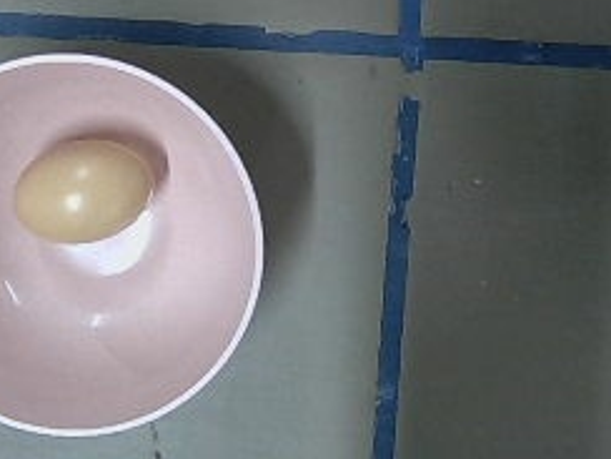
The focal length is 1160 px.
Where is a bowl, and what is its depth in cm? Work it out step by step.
Pixel: (73, 362)
Opposite edges: (68, 56), (68, 435)
Size in the image = 435 - 56 = 379 px
Real size: about 14.6 cm
Distance = focal length * real size / size in the image = 1160 * 14.6 / 379 = 44.7 cm
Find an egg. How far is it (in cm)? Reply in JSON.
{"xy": [78, 191], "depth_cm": 46.9}
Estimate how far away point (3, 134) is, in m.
0.47
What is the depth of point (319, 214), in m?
0.51
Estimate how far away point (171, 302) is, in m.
0.50
